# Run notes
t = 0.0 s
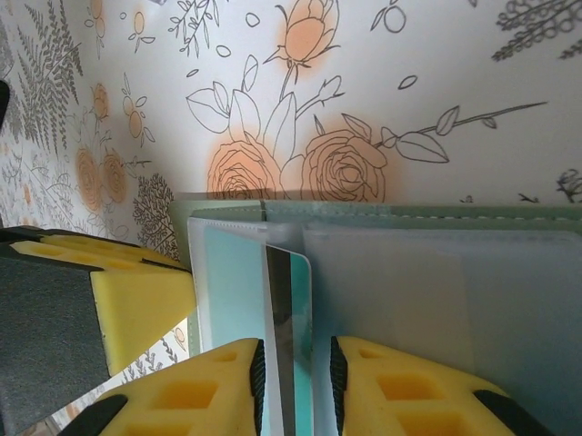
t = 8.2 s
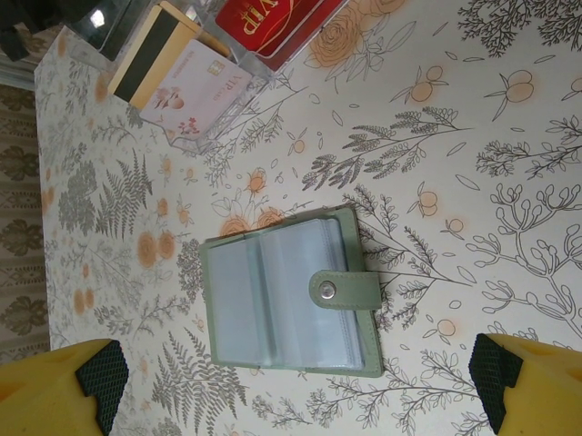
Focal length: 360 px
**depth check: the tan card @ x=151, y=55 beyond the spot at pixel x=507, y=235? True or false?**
True.

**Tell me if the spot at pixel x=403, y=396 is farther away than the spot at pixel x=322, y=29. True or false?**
False.

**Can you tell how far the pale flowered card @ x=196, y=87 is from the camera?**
26.3 centimeters.

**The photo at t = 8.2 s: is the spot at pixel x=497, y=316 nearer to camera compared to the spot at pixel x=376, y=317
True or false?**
True.

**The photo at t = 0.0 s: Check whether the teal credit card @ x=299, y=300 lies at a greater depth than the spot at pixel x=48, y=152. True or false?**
False.

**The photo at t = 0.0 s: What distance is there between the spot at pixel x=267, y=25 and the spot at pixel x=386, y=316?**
8.3 centimeters.

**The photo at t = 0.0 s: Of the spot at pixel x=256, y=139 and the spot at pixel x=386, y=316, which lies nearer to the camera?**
The spot at pixel x=386, y=316.

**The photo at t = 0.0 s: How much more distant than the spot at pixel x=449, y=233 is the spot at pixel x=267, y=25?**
2.8 centimeters.

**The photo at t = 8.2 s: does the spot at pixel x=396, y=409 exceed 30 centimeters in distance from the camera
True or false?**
False.

